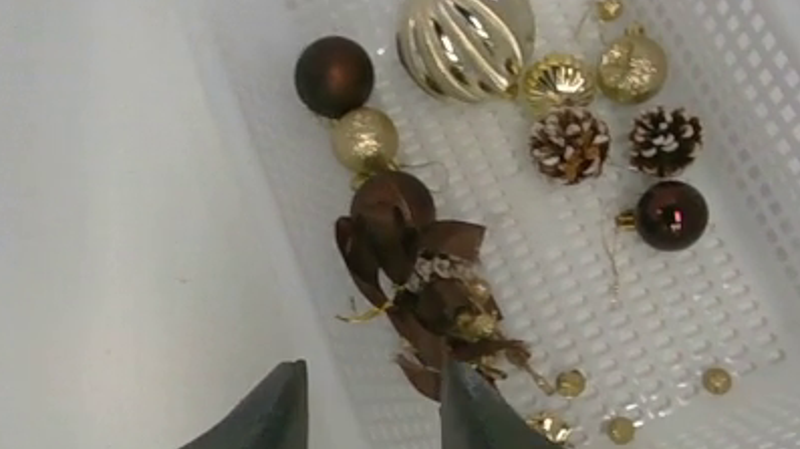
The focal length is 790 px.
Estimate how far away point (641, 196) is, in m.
0.433
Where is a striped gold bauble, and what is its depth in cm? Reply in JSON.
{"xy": [464, 29], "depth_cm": 41.5}
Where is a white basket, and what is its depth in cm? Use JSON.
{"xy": [792, 184], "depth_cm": 37.4}
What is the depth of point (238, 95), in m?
0.397
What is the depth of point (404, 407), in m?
0.401
